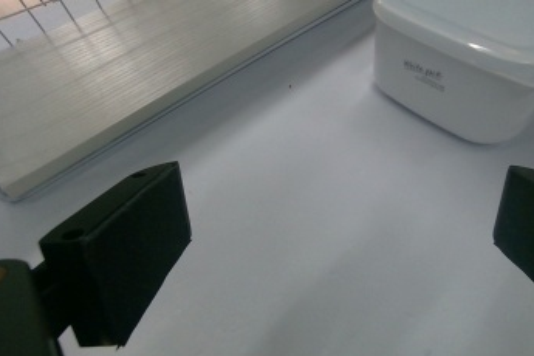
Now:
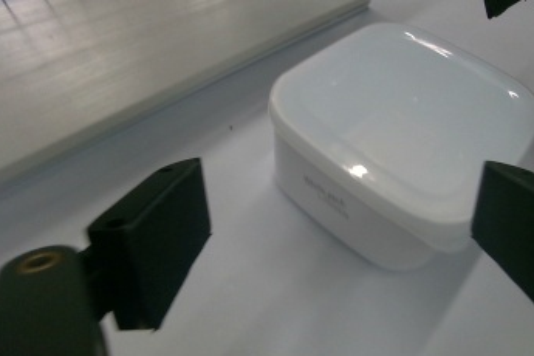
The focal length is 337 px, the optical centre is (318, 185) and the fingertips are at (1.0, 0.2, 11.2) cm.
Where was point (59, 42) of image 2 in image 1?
[113, 44]
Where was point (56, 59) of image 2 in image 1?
[111, 59]
